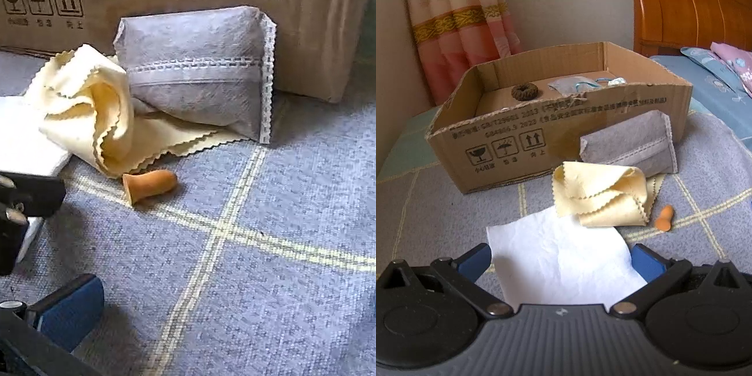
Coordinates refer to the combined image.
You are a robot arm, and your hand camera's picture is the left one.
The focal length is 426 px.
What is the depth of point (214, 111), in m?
0.205
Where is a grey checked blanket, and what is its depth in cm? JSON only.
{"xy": [313, 202], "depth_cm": 18.8}
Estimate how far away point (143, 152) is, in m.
0.199
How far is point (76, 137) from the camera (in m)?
0.185
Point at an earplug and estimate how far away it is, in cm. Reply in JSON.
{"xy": [149, 186], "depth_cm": 18.3}
